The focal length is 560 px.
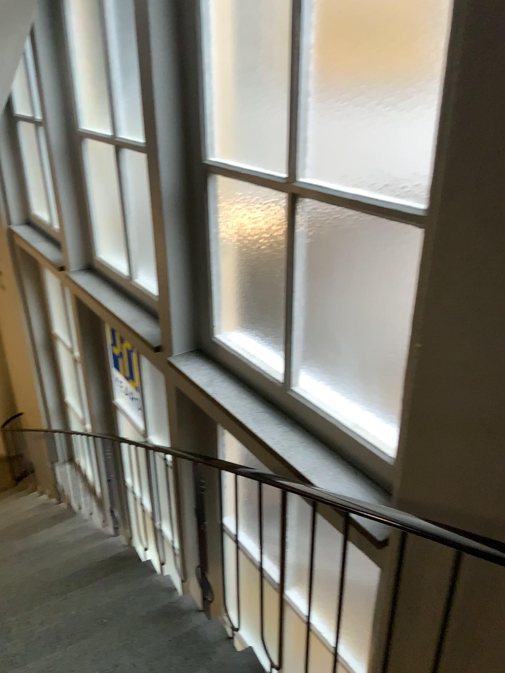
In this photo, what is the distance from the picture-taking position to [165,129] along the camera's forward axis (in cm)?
252

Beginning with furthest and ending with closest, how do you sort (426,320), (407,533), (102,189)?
(102,189) > (407,533) > (426,320)

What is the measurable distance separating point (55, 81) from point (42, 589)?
3.25 metres

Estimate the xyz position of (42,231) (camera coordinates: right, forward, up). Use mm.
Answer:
(-1728, 4605, 807)

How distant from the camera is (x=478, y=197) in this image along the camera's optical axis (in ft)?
3.82

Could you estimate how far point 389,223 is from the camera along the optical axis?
1.72 m

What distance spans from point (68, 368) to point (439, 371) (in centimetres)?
397

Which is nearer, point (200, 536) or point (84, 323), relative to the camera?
point (200, 536)

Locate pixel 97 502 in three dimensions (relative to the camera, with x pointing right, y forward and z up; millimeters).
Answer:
(-1274, 4613, -1431)

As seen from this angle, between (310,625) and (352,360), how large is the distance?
885mm

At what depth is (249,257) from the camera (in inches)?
110

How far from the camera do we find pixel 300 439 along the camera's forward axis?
229 centimetres

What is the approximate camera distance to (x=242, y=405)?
99.4 inches

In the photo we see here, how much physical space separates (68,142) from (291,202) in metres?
2.37

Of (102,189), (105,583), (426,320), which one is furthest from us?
(102,189)

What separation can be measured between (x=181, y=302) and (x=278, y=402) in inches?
31.4

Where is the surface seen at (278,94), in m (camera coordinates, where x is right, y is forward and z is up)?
(0.11, 2.31, 0.97)

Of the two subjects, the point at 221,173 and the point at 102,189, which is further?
the point at 102,189

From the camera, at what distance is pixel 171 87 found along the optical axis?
245 cm

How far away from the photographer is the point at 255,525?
3.13 meters

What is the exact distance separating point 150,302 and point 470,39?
2720mm

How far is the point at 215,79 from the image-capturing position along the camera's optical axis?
2.45 metres
